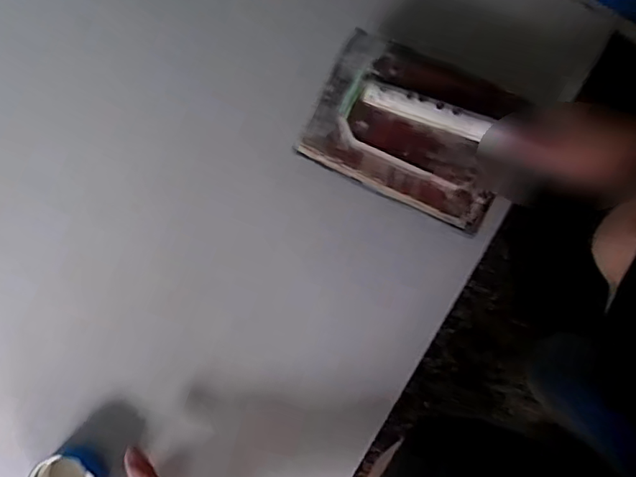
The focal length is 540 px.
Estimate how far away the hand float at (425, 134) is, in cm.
56.5
